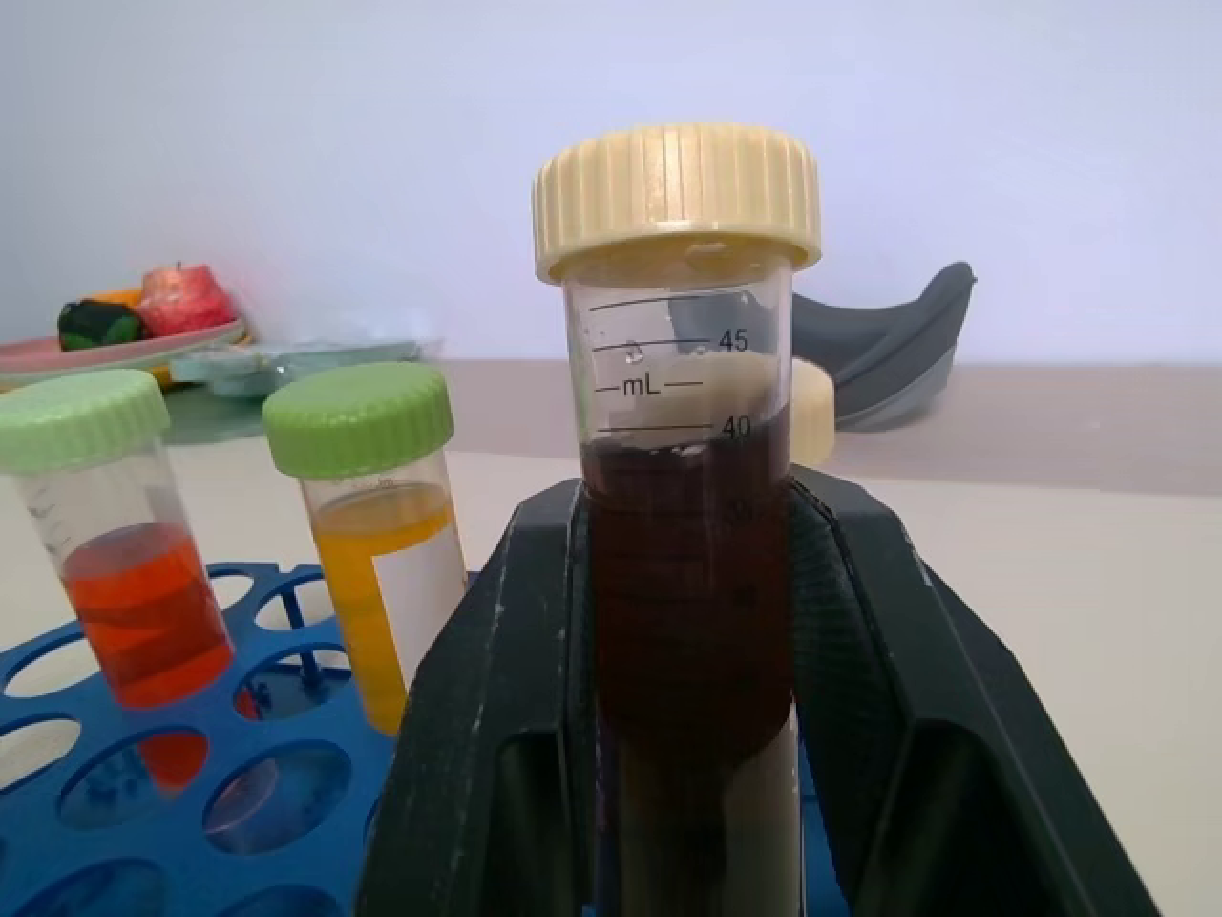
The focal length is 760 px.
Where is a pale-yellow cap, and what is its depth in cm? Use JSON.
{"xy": [673, 180], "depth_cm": 7.0}
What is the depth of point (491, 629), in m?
0.065
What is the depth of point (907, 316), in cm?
40.5
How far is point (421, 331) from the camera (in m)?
0.640
